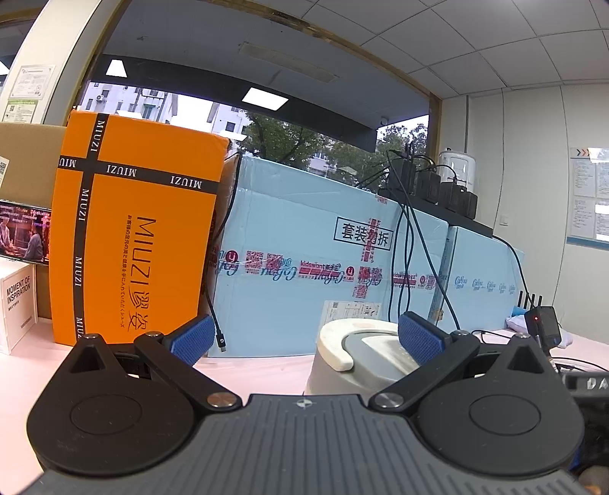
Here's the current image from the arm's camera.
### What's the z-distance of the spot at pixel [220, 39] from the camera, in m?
About 2.24 m

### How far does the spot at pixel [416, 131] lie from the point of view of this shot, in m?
About 3.17 m

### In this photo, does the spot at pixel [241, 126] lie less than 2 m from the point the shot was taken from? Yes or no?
No

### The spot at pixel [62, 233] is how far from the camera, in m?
About 0.23 m

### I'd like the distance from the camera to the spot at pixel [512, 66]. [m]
About 1.52 m

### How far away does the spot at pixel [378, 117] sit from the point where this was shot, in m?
About 3.58 m

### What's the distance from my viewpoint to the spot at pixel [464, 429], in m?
About 0.05 m

